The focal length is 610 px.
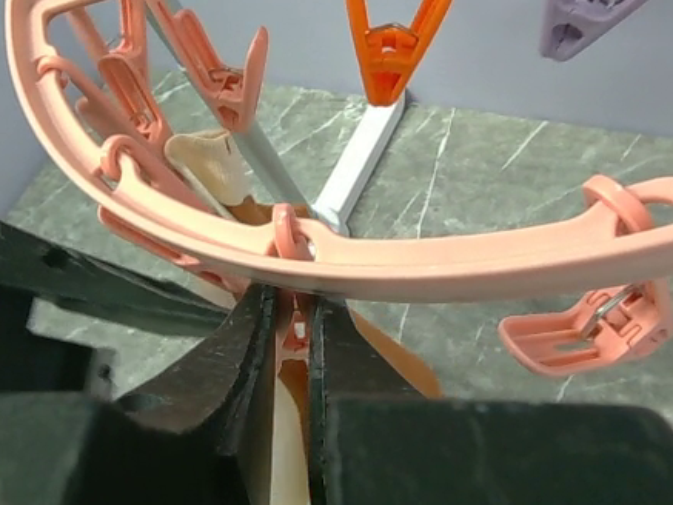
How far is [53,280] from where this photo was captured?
7.56 inches

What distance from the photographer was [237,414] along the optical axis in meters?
0.069

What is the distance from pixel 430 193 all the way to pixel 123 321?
0.411 m

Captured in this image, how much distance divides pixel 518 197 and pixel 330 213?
171 millimetres

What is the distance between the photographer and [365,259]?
120 millimetres

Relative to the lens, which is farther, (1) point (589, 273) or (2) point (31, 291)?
(2) point (31, 291)

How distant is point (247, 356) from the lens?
9.5cm

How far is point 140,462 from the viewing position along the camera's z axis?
4.2cm

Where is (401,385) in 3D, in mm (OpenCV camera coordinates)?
(9, 18, 84)

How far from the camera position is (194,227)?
0.457 feet

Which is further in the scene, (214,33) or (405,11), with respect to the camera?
(214,33)

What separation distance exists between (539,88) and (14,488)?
1.866 ft

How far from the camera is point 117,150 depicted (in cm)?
15.8

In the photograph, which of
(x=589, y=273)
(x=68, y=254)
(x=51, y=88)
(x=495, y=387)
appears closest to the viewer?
(x=589, y=273)

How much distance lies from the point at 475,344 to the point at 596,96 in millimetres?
237

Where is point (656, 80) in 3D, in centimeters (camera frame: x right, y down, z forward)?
(25.3, -13.6, 47.5)

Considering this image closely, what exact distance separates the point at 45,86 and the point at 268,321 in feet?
0.380

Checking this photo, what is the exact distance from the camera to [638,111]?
1.674 feet

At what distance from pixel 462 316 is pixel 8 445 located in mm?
489

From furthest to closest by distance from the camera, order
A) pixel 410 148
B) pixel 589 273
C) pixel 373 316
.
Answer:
pixel 410 148
pixel 373 316
pixel 589 273

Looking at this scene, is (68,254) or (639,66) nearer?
(68,254)

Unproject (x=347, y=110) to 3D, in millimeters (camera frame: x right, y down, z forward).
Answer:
(12, -158, 664)

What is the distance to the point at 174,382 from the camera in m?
0.084
